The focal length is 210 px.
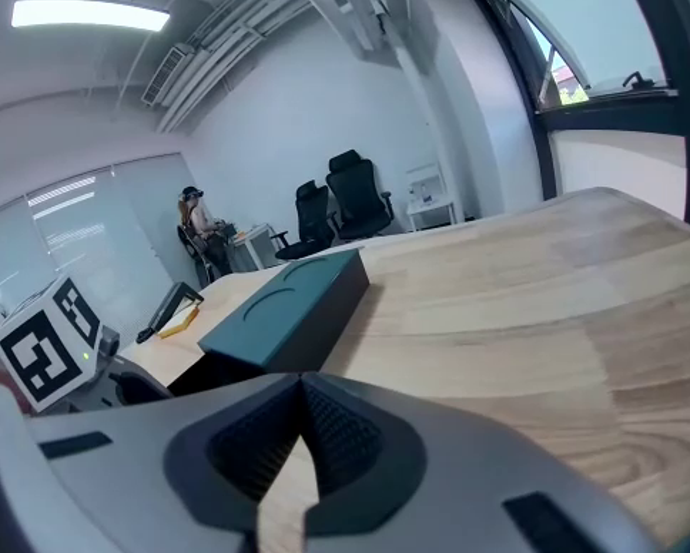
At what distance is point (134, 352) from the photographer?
464 millimetres

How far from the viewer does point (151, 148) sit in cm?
197.8

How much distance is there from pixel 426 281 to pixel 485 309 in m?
0.104

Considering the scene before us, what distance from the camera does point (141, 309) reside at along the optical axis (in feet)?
6.015

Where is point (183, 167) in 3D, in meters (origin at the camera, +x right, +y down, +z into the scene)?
(-2.387, -1.679, 2.463)

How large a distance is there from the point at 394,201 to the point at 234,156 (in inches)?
86.22

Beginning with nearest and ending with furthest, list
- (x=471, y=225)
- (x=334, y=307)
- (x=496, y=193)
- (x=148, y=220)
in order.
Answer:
(x=334, y=307)
(x=471, y=225)
(x=496, y=193)
(x=148, y=220)

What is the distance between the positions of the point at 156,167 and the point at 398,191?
3.211m

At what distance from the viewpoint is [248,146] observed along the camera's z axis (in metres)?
2.343

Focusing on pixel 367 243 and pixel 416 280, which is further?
pixel 367 243

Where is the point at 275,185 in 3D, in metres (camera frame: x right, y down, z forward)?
(-0.865, -1.178, 2.548)

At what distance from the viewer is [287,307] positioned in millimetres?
253

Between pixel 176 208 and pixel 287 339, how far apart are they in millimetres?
3294

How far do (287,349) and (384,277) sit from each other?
0.772 ft

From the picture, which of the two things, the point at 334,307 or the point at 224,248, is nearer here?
the point at 334,307

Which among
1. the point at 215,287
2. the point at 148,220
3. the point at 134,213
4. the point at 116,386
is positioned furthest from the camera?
the point at 148,220

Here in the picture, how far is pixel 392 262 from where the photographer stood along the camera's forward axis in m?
0.420

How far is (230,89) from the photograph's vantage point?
6.529ft

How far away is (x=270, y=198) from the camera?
2656 millimetres

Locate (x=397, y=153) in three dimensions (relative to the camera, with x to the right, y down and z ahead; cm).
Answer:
(57.0, -125.5, 205.7)

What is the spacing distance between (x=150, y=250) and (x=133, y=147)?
148.4 centimetres

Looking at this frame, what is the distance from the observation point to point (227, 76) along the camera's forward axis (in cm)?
190.1

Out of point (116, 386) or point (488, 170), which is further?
point (488, 170)
